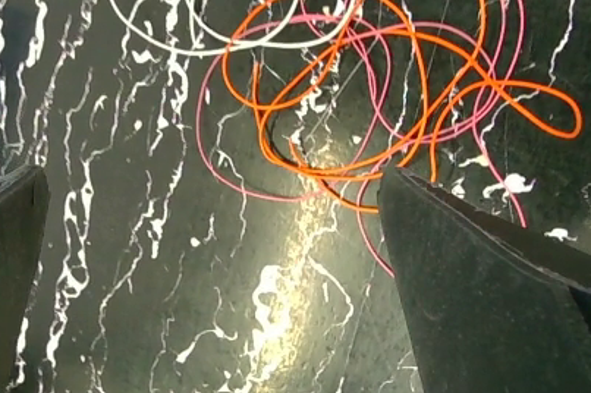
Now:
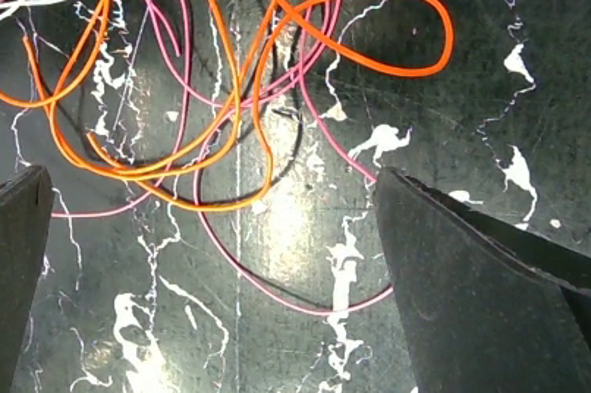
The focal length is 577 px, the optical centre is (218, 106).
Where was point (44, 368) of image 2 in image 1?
[177, 318]
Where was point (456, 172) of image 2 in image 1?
[561, 215]
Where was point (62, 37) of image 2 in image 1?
[285, 70]
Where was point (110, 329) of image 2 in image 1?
[250, 292]
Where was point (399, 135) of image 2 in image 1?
[525, 183]
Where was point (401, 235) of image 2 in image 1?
on the gripper
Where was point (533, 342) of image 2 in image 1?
on the gripper
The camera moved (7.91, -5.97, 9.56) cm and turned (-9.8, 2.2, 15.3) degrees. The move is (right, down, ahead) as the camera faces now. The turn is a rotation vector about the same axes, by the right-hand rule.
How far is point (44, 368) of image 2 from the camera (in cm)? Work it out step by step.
Same point in image 1: (177, 318)
Lens distortion: small
With the camera's turn undone = (177, 318) rotated by (9.8, -2.2, -15.3) degrees = (199, 219)
Parallax in x = 199 - 44 = 155 px
Pixels from centre = 199 - 218 = -19 px
Depth = (focal length · move right - pixels from centre · move ahead) / parallax = (577 · 7.91 - (-19) · 9.56) / 155 = (4564.07 - (-181.64)) / 155 = 4745.71 / 155 = 30.6 cm
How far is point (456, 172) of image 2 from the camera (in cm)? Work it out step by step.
Same point in image 1: (561, 215)
Lens distortion: small
With the camera's turn undone = (561, 215) rotated by (9.8, -2.2, -15.3) degrees = (534, 26)
Parallax in y = 26 - 172 = -146 px
Pixels from centre = 26 - 106 = -80 px
Depth = (focal length · move down - pixels from centre · move ahead) / parallax = (577 · (-5.97) - (-80) · 9.56) / (-146) = (-3444.69 - (-764.8)) / (-146) = -2679.89 / (-146) = 18.4 cm
